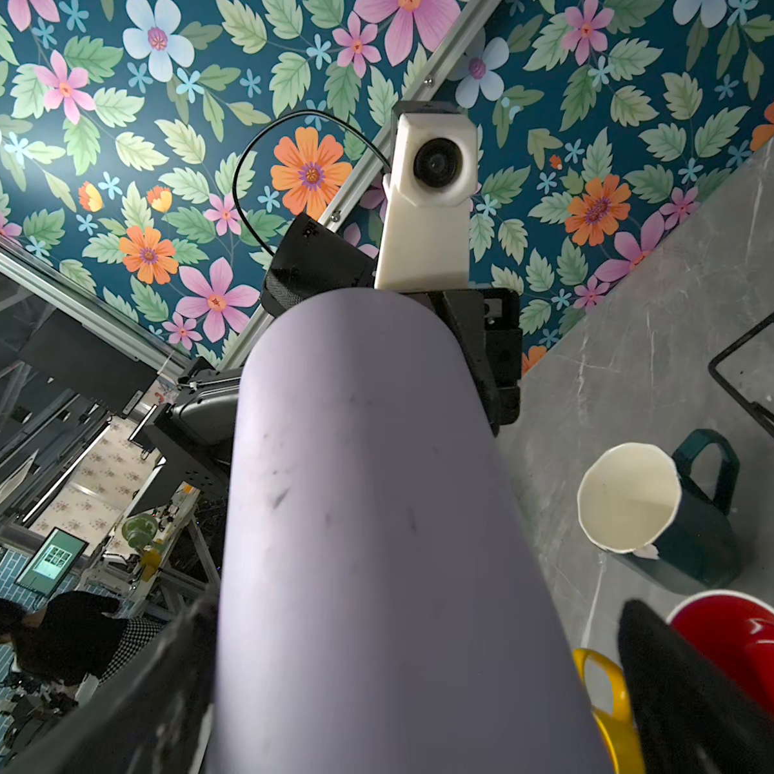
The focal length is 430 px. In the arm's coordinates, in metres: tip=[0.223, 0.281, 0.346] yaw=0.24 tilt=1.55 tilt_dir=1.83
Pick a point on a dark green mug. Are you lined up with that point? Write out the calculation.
Dark green mug: at (649, 517)
Spot straight below the gripper: (409, 620)
Gap right in the image ≈ 0.007 m
Gap up in the image ≈ 0.192 m
Image right, in the arm's axes = (cos(yaw), sin(yaw)) = (cos(0.24), sin(0.24)) = (0.971, 0.238)
Image up, in the arm's axes = (-sin(yaw), cos(yaw)) = (-0.238, 0.971)
Move = gap right · image right + gap up · image up = 0.007 · (0.971, 0.238) + 0.192 · (-0.238, 0.971) = (-0.039, 0.188) m
New position = tip + move = (0.223, 0.281) + (-0.039, 0.188) = (0.184, 0.469) m
Distance to move = √((-0.039)² + 0.188²) = 0.192 m
Lined up (within 0.02 m)? 0.192 ≥ 0.02, so no
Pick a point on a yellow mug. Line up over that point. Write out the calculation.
Yellow mug: at (615, 721)
Spot straight below the gripper: (409, 620)
Gap right in the image ≈ -0.081 m (as if seen from straight overhead; perspective puts the point's pixel right of the landing spot)
Gap up in the image ≈ 0.090 m (as if seen from straight overhead; perspective puts the point's pixel below the landing spot)
Image right, in the arm's axes = (cos(yaw), sin(yaw)) = (cos(0.24), sin(0.24)) = (0.971, 0.238)
Image up, in the arm's axes = (-sin(yaw), cos(yaw)) = (-0.238, 0.971)
Move = gap right · image right + gap up · image up = -0.081 · (0.971, 0.238) + 0.090 · (-0.238, 0.971) = (-0.100, 0.068) m
New position = tip + move = (0.223, 0.281) + (-0.100, 0.068) = (0.123, 0.349) m
Distance to move = √((-0.100)² + 0.068²) = 0.121 m
Lined up before moving (within 0.02 m)? 0.121 ≥ 0.02, so no
